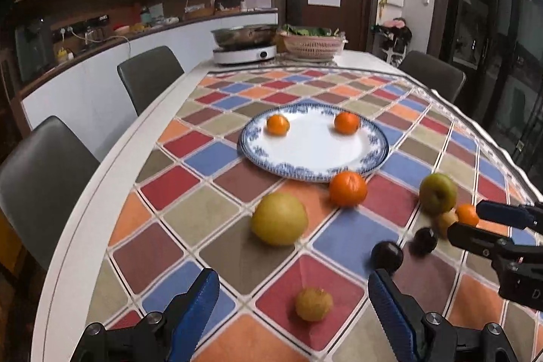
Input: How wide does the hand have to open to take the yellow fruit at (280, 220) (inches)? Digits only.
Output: 1.7
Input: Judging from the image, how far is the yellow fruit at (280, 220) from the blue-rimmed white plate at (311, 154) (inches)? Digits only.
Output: 6.1
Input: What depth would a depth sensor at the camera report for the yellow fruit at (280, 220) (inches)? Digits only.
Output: 7.4
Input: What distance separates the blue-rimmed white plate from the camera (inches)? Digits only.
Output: 12.2
